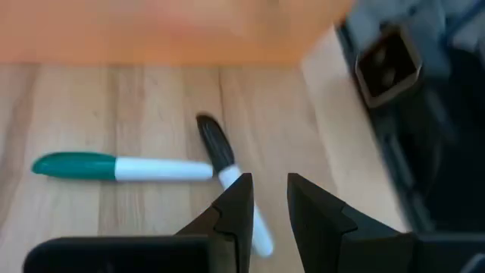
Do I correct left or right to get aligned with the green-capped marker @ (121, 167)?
left
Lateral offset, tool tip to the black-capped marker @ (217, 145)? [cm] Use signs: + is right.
-2.6
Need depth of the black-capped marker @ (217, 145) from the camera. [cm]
14.1
